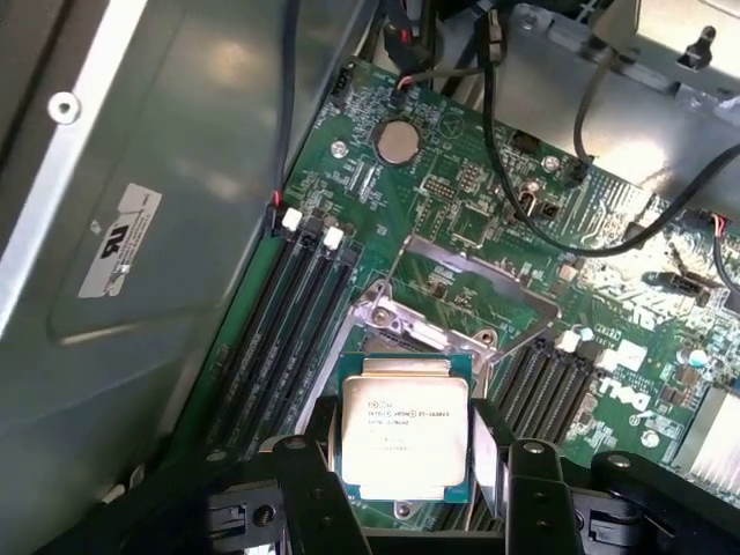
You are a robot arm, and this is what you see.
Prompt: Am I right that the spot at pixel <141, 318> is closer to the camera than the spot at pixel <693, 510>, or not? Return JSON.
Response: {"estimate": false}

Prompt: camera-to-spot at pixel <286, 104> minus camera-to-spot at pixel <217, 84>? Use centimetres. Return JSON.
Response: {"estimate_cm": 5.4}

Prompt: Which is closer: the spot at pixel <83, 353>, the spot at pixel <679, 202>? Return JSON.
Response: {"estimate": "spot at pixel <83, 353>"}

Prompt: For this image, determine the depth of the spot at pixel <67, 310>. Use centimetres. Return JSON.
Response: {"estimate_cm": 10.5}

